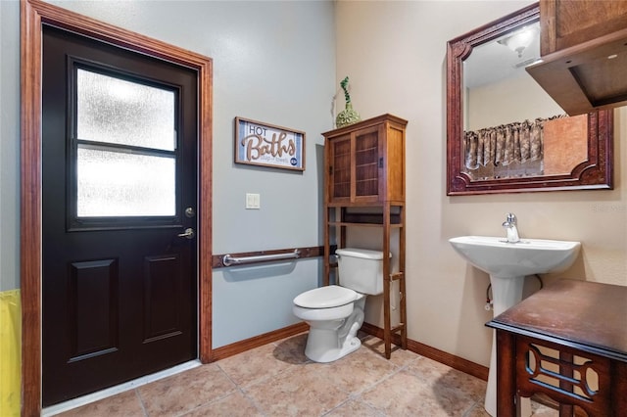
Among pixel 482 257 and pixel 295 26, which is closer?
pixel 482 257

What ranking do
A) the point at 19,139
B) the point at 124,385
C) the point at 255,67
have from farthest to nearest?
the point at 255,67, the point at 124,385, the point at 19,139

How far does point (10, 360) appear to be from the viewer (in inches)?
51.8

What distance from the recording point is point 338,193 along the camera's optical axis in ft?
7.88

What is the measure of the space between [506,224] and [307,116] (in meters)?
1.66

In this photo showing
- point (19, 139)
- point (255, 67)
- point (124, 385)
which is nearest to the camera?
point (19, 139)

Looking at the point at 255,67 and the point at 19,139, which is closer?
the point at 19,139

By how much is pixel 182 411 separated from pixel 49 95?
1.75 m

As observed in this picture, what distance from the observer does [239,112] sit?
210cm

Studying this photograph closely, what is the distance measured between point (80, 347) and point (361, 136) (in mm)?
2150

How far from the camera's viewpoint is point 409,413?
148 centimetres

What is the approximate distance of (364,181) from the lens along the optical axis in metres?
2.18

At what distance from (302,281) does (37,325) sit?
1.60 m

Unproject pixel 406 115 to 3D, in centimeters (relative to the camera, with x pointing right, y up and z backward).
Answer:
(68, 68, -218)

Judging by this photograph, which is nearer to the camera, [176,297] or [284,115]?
[176,297]

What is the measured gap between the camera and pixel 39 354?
1.45 m

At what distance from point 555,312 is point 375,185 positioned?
1347 millimetres

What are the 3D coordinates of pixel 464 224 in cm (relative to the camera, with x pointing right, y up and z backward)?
(95, -10, -185)

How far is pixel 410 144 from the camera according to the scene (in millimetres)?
2145

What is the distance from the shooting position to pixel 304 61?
247cm

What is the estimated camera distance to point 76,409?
1.50 metres

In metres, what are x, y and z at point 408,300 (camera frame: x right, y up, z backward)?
(0.69, -0.67, -2.16)

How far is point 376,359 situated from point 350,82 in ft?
7.22
